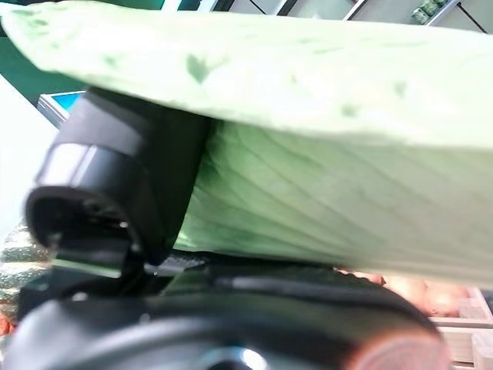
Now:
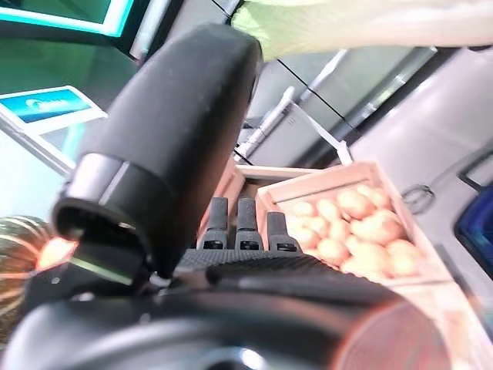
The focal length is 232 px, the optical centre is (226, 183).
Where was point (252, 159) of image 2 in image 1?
hidden
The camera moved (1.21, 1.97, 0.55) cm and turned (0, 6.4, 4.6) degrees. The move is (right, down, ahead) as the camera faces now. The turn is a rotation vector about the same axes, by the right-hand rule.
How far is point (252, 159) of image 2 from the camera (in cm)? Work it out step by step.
Same point in image 1: hidden, so can't triangulate
Depth by eye ≈ 184.1 cm
